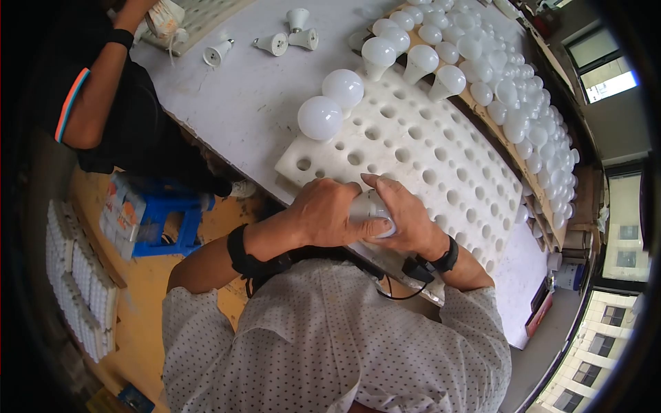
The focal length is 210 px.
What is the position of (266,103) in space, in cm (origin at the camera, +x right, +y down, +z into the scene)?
(-15.2, -22.3, 41.7)

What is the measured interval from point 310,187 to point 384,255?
243 mm

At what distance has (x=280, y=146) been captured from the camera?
1.366ft

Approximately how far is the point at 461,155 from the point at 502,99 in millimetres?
217

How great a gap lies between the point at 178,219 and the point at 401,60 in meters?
1.315

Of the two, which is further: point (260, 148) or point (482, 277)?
point (260, 148)

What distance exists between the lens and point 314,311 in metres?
0.245

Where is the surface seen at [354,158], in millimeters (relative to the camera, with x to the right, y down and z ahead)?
(37, -86, 399)

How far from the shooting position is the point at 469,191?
40.1cm

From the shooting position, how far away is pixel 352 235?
23.6 cm

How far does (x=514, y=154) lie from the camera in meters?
0.408

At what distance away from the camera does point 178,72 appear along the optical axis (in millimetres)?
381

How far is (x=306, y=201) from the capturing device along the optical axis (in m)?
0.253

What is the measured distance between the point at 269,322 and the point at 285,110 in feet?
1.328

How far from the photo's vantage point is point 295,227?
0.241 metres

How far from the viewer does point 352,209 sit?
260 mm

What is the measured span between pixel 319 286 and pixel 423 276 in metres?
0.186

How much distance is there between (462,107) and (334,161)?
1.218 ft

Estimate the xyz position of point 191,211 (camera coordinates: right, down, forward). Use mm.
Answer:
(-693, 38, 852)
